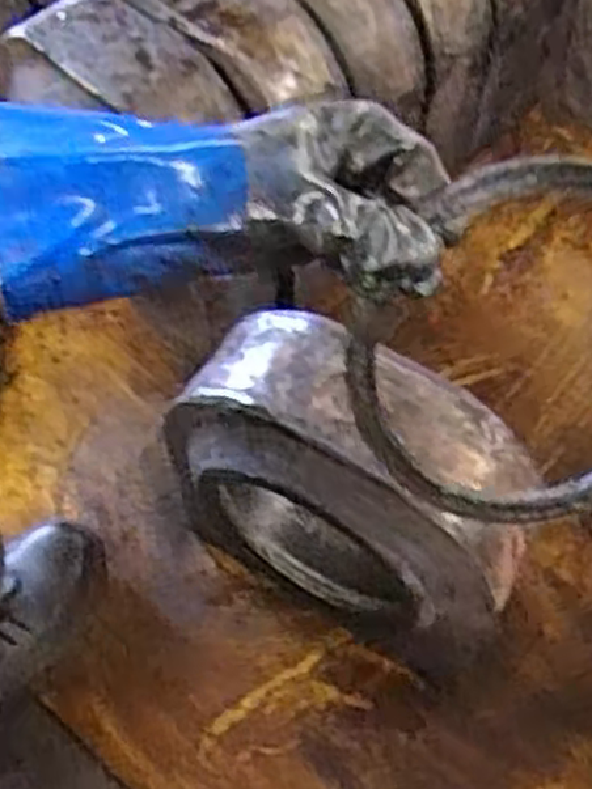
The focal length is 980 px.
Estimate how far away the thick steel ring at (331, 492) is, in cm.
78.8
